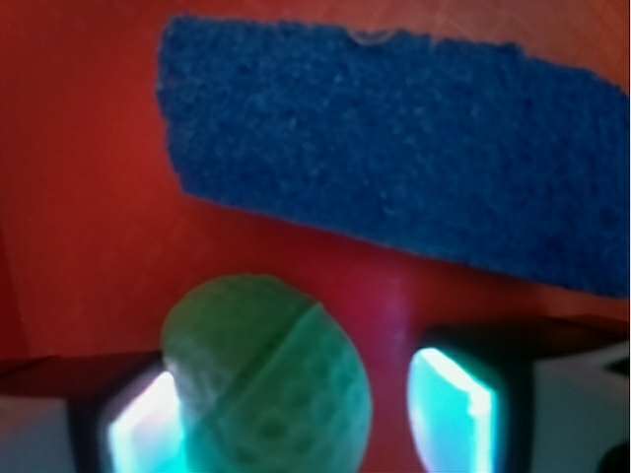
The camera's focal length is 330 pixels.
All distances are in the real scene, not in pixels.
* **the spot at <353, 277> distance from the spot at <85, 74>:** 3.1 inches.
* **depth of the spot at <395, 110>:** 2.6 inches.
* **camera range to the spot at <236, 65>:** 2.7 inches.
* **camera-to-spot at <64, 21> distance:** 2.7 inches.
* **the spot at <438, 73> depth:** 2.5 inches.
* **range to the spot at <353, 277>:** 2.9 inches.
